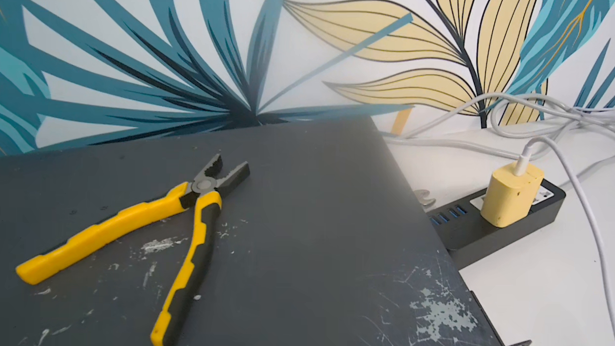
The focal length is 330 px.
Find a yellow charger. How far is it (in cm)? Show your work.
Position in the image: (512, 190)
Edges: (489, 182), (532, 203)
Apparent span = √((532 − 489)² + (203 − 182)²) = 48 px
Real span ≈ 4.3 cm
Depth = focal length × real span / apparent span = 330 × 4.3 / 48 = 29.6 cm
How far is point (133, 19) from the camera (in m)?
0.34
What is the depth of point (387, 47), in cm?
42.0
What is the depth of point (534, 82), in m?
0.51
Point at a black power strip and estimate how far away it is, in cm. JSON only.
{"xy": [472, 238], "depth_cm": 29.0}
